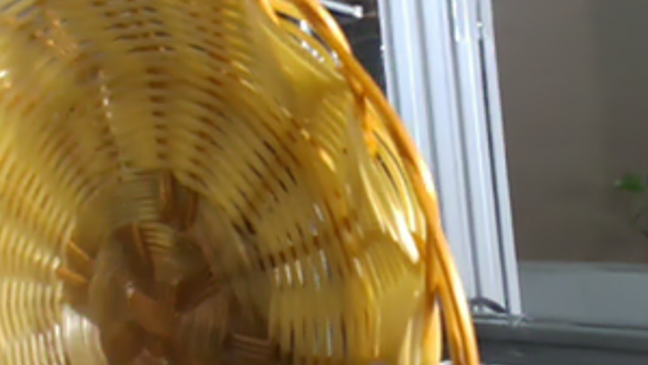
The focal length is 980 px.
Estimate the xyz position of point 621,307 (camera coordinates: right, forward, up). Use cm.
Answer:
(56.8, 194.1, -24.0)

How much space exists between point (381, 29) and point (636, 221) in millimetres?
1414

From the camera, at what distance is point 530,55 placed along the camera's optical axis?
82.98 inches

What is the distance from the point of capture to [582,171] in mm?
2044

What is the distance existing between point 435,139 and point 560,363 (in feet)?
0.65

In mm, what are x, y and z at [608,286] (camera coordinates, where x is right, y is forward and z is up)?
(553, 1974, -203)

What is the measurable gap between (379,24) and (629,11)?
4.644 ft

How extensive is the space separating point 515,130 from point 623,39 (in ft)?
0.93

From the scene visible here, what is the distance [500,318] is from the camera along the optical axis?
27.25 inches

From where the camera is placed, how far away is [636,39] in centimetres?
197.9

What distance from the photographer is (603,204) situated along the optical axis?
201.9cm

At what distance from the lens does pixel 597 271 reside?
6.589 ft

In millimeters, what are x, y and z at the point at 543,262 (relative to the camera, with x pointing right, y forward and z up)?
(455, 2090, -166)

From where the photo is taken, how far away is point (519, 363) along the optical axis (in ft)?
2.21

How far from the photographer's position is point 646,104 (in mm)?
1968

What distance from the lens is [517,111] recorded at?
2121 millimetres
